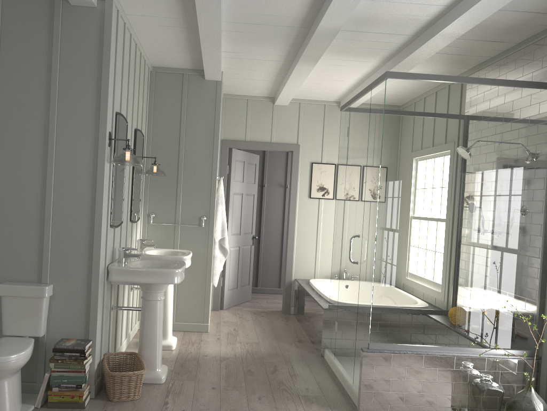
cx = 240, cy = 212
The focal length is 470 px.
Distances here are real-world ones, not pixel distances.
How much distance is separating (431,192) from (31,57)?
9.45ft

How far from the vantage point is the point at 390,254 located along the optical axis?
325 centimetres

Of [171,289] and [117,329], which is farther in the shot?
[171,289]

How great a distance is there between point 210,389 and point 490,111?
2825 millimetres

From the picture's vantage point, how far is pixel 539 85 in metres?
3.25

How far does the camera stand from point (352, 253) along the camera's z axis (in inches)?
149

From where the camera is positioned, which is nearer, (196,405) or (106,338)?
(196,405)

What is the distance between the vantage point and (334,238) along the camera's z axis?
4399 millimetres

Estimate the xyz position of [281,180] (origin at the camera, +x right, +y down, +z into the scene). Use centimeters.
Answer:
(65, -51, 741)

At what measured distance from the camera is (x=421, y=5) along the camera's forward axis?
3.11m

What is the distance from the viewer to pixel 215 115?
5020 millimetres

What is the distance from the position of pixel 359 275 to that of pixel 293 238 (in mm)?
2548

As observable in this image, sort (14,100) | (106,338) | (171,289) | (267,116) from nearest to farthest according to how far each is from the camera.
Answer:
(14,100) → (106,338) → (171,289) → (267,116)

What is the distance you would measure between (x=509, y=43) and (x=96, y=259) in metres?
3.54

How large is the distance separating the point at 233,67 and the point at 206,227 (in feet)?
5.53

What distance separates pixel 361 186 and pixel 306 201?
2472 mm

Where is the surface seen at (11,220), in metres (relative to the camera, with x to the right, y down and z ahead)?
(-1.57, 0.05, 3.23)

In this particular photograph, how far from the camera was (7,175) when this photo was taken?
3220mm

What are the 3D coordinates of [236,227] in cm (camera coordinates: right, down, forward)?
(-5, 20, 632)

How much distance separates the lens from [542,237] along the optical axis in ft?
10.8

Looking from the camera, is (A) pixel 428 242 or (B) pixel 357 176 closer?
(A) pixel 428 242

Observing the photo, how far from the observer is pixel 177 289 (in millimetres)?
5054

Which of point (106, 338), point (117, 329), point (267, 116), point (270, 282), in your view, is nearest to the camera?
point (106, 338)
